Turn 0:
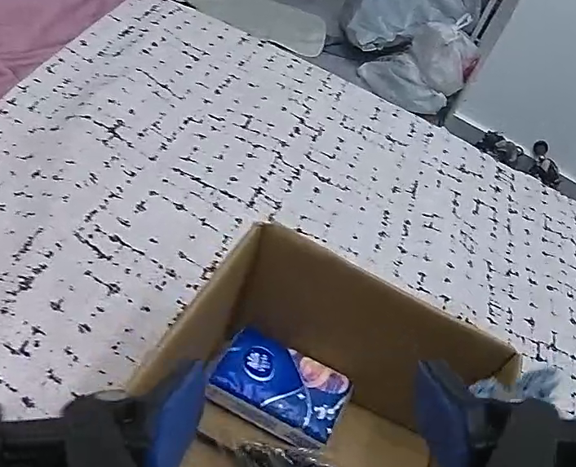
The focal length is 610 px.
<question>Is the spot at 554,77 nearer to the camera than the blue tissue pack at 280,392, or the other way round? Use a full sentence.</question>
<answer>In the depth comparison of the blue tissue pack at 280,392 and the spot at 554,77, the closer one is the blue tissue pack at 280,392.</answer>
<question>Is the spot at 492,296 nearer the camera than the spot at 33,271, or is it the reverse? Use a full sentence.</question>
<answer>From the camera's viewpoint, the closer of the spot at 492,296 and the spot at 33,271 is the spot at 33,271.</answer>
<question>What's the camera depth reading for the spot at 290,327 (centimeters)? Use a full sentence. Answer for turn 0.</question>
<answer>The spot at 290,327 sits 33.8 cm from the camera.</answer>
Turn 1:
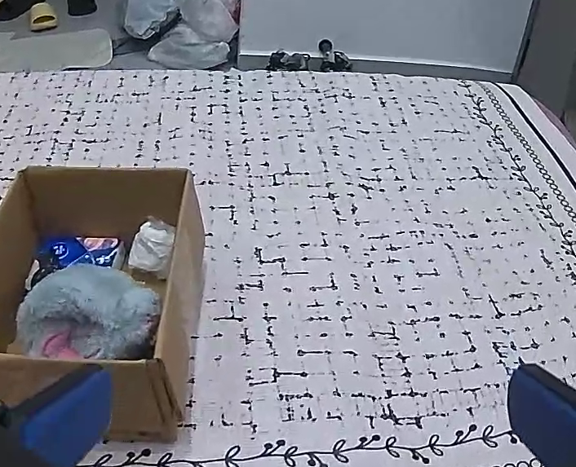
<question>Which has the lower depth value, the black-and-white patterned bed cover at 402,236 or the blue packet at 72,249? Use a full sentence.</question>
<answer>Comparing the black-and-white patterned bed cover at 402,236 with the blue packet at 72,249, the nearer to the camera is the blue packet.</answer>
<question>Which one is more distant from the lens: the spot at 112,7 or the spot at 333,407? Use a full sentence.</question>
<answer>Between the spot at 112,7 and the spot at 333,407, the object deeper in the scene is the spot at 112,7.</answer>
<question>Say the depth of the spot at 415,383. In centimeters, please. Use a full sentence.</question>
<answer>Relative to the camera, the spot at 415,383 sits at a depth of 46.8 cm.</answer>
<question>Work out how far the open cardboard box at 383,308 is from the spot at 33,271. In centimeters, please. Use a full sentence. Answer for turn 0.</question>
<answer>As the crow flies, the open cardboard box at 383,308 to the spot at 33,271 is 20.6 cm.</answer>
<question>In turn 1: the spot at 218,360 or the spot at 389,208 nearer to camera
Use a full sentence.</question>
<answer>Weighing the spot at 218,360 against the spot at 389,208 for camera distance, the nearer is the spot at 218,360.</answer>
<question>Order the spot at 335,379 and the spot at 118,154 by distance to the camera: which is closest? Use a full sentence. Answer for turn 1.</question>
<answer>In the depth comparison of the spot at 335,379 and the spot at 118,154, the closer one is the spot at 335,379.</answer>
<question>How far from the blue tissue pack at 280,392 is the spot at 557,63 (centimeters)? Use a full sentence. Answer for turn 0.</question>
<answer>A straight line from the spot at 557,63 to the blue tissue pack at 280,392 would be 142.4 cm long.</answer>
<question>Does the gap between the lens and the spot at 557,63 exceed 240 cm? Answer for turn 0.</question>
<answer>nope</answer>
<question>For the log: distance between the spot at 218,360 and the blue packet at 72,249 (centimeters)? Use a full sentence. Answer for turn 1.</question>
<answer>The actual distance between the spot at 218,360 and the blue packet at 72,249 is close to 16.4 cm.</answer>
